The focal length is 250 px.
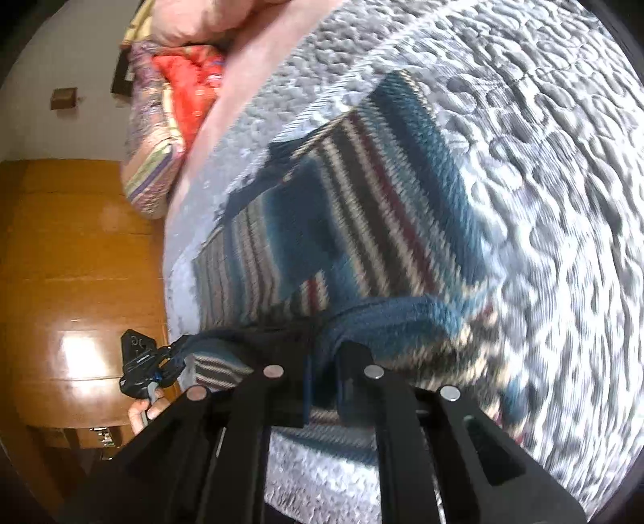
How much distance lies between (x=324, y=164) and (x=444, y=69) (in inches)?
5.32

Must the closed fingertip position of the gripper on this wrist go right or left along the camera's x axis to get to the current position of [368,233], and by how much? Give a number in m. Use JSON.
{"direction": "right", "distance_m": 0.030}

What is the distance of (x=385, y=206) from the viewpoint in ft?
0.520

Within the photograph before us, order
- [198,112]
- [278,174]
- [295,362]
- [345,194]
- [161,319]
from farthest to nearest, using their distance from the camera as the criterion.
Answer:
[161,319], [198,112], [278,174], [345,194], [295,362]

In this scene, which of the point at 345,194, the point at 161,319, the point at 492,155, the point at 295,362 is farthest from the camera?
the point at 161,319

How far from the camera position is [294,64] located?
27.9cm

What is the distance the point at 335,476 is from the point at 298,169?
32.3 cm

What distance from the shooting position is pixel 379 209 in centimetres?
16.2

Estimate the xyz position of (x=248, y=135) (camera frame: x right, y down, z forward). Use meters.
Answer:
(-0.130, -0.221, 0.367)

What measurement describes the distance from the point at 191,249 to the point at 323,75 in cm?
46.6

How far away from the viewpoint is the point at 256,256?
0.289 meters

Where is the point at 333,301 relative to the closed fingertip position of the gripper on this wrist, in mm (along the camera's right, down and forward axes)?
(6, -7, 68)

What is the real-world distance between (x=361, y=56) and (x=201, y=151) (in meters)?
0.529

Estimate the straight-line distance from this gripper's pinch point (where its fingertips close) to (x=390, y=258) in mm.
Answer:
64

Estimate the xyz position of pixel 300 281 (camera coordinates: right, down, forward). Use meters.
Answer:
(-0.022, 0.015, 0.228)

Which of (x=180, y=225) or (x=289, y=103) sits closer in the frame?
(x=289, y=103)

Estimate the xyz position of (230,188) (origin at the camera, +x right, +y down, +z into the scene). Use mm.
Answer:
(-165, -134, 398)

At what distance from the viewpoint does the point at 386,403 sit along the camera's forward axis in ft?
0.208

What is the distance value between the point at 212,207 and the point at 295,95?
0.279m

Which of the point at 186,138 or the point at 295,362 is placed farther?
the point at 186,138

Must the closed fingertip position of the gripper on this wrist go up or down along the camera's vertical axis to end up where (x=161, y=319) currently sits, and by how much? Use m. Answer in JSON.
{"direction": "down", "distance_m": 0.400}

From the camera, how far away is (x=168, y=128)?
1.709 feet

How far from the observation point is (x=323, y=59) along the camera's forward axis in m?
0.234

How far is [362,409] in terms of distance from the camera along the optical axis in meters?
0.073

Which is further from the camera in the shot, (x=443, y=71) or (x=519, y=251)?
(x=443, y=71)

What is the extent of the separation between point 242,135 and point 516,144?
0.414 meters

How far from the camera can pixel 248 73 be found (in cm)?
40.1
